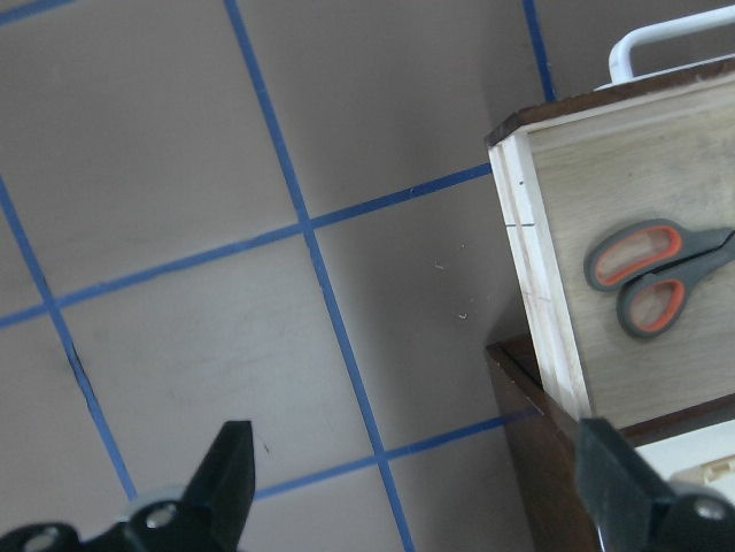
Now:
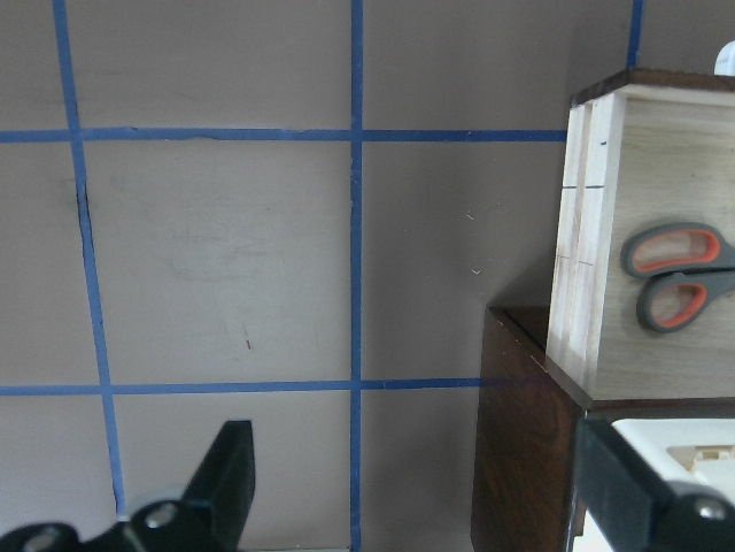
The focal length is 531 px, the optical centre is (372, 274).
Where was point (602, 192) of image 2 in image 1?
[535, 230]
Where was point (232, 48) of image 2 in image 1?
[168, 183]
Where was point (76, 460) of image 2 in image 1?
out of view
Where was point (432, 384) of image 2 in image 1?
[455, 436]
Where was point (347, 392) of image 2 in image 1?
[375, 467]
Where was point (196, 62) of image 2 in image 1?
[140, 206]
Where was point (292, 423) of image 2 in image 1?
[331, 512]
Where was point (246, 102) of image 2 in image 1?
[195, 227]
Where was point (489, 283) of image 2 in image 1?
[478, 323]
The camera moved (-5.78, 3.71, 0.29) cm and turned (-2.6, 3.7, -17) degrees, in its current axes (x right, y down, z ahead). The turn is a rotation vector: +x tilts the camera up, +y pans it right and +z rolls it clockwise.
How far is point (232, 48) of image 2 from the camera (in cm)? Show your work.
Match in image 1: (168, 183)
Lens distortion: small
Corrected for the turn = (168, 183) rotated by (2.6, -3.7, 17) degrees = (166, 92)
Disparity in x = 166 - 232 = -66 px
Pixels from centre = 166 - 372 = -206 px
Depth = (focal length * move right - pixels from centre * move ahead) / disparity = (531 * (-5.78) - (-206) * 0.29) / (-66) = (-3069.18 - (-59.74)) / (-66) = -3009.44 / (-66) = 45.6 cm
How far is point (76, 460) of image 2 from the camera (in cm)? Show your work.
Match in image 1: out of view, so can't triangulate
Estimated depth ~ 51.9 cm
